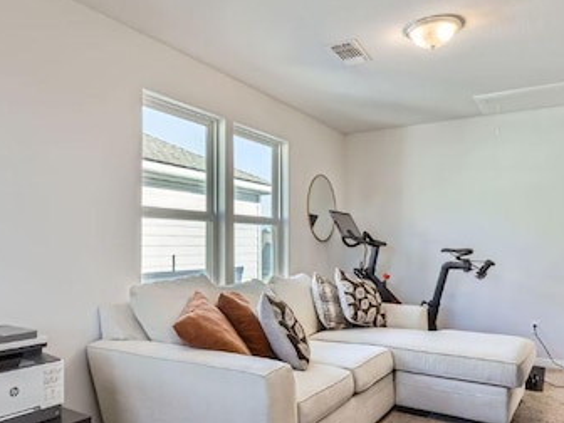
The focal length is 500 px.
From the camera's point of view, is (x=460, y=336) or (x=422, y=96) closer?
(x=460, y=336)

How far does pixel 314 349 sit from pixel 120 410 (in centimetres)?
130

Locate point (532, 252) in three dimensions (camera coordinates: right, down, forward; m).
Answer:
(2.26, 0.39, 4.77)

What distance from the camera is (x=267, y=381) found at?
1.97 m

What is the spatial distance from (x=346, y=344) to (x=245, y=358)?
1309mm

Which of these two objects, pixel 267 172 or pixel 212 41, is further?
pixel 267 172

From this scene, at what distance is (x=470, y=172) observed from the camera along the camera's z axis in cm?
509

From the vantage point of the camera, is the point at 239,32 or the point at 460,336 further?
the point at 460,336

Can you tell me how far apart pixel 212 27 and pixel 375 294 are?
2412mm

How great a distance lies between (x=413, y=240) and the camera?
531 centimetres

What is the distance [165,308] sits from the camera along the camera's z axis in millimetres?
2644

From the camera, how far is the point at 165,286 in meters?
2.79

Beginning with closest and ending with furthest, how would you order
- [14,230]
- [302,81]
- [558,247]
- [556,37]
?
[14,230] < [556,37] < [302,81] < [558,247]

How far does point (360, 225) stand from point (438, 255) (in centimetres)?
88

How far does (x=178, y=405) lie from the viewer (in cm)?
216

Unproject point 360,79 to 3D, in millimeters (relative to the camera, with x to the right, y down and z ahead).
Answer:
(568, -981, 3904)

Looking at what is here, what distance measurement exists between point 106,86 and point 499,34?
7.59 ft

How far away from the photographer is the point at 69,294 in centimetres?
245

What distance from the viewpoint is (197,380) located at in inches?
82.7

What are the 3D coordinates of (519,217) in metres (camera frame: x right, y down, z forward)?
(2.16, 0.07, 4.85)

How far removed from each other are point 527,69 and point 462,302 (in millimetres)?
2264

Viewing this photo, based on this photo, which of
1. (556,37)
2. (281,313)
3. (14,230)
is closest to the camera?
(14,230)

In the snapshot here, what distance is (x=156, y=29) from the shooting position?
2940 mm
